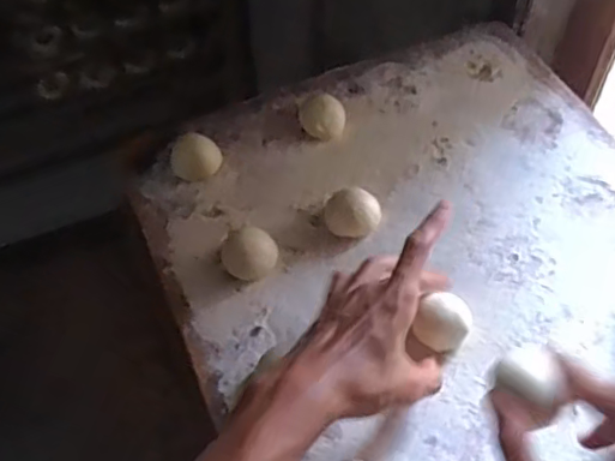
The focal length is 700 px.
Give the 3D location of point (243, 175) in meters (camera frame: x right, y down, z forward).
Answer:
(-0.057, -0.050, 0.637)

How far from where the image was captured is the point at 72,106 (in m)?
1.790

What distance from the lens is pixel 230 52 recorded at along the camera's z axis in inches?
70.57

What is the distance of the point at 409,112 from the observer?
662 mm

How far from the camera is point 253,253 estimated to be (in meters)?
0.558

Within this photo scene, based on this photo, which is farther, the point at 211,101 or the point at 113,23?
the point at 211,101

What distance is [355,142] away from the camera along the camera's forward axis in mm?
639

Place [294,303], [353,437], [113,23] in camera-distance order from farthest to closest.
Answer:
[113,23] → [294,303] → [353,437]

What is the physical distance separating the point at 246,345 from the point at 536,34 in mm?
478

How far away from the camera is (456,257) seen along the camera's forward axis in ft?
1.852

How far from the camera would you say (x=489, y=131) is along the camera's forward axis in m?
0.643

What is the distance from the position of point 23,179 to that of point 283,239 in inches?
61.87

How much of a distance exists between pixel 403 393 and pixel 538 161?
285mm

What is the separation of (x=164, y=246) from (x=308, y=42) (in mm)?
901

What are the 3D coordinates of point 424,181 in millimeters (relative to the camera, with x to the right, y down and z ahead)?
(104, -43, 609)

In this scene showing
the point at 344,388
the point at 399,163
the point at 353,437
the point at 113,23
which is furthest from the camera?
the point at 113,23

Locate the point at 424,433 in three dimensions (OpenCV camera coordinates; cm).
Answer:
(8.2, 14.1, 48.4)

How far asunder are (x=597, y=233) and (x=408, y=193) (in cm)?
16.3

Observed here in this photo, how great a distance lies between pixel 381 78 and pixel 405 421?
0.352m

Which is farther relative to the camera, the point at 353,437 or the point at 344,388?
the point at 353,437

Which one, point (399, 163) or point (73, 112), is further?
point (73, 112)

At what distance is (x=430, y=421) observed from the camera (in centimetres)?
48.8

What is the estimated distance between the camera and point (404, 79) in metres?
0.690
